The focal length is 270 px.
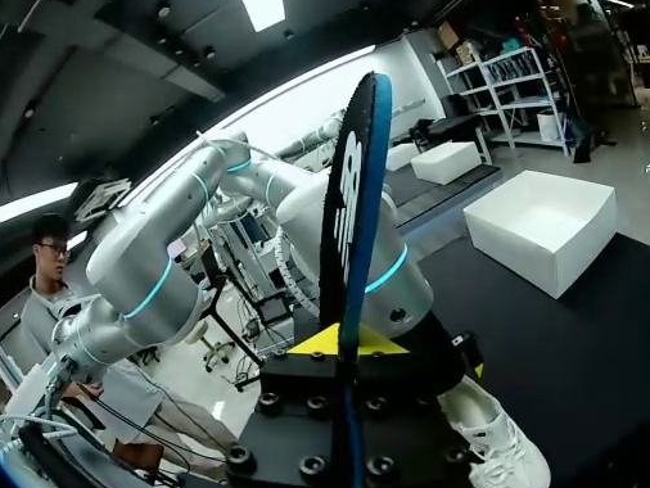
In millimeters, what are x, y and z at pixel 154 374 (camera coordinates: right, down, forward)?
(-2408, 1841, 2902)

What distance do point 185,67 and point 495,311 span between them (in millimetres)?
3603

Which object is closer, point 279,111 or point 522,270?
point 522,270

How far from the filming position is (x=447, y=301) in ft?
2.16

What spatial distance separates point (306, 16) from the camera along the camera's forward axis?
3.16 m

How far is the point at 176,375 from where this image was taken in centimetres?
261.8

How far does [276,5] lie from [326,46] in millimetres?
2896

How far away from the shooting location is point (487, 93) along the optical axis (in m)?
3.47

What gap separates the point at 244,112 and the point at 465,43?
387.6cm

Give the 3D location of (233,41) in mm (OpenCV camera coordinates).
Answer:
(-1451, -2933, 2998)

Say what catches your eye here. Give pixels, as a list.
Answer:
- insole [346,244]

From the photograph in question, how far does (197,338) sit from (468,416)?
256.2cm

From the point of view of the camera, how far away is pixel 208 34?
2449 millimetres

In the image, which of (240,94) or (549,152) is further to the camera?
(240,94)

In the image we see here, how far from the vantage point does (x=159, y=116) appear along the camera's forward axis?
3953mm

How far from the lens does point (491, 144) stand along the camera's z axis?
3840 mm

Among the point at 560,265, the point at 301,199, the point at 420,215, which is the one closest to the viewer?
the point at 301,199

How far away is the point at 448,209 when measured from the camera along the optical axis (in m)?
1.22
